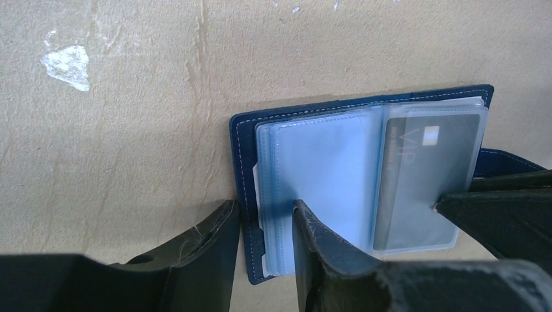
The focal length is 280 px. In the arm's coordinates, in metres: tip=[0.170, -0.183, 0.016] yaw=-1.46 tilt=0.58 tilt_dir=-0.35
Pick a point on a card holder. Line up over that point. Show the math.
Card holder: pixel (244, 121)
Spot straight below the gripper: (265, 205)
Offset right in the image ~ -0.009 m
Offset up in the image ~ 0.044 m
Image right, in the arm's axes = (cos(yaw), sin(yaw)) = (cos(-1.46), sin(-1.46)) = (0.111, -0.994)
Image up, in the arm's axes = (-sin(yaw), cos(yaw)) = (0.994, 0.111)
Move = offset right * image right + offset up * image up = -0.009 * (0.111, -0.994) + 0.044 * (0.994, 0.111) = (0.043, 0.014) m
New position = tip + move = (0.170, -0.183) + (0.043, 0.014) = (0.213, -0.169) m
Length of the move = sqrt(0.043**2 + 0.014**2) = 0.045 m
Lined up before moving (within 0.02 m)? 0.045 >= 0.02, so no
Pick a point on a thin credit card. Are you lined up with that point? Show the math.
Thin credit card: pixel (431, 142)
Spot straight below the gripper: (265, 205)
Offset right in the image ~ 0.091 m
Offset up in the image ~ 0.031 m
Image right, in the arm's axes = (cos(yaw), sin(yaw)) = (cos(-1.46), sin(-1.46)) = (0.111, -0.994)
Image up, in the arm's axes = (-sin(yaw), cos(yaw)) = (0.994, 0.111)
Move = offset right * image right + offset up * image up = 0.091 * (0.111, -0.994) + 0.031 * (0.994, 0.111) = (0.041, -0.087) m
New position = tip + move = (0.170, -0.183) + (0.041, -0.087) = (0.211, -0.270) m
Length of the move = sqrt(0.041**2 + (-0.087)**2) = 0.096 m
Lined up (within 0.02 m)? 0.096 >= 0.02, so no
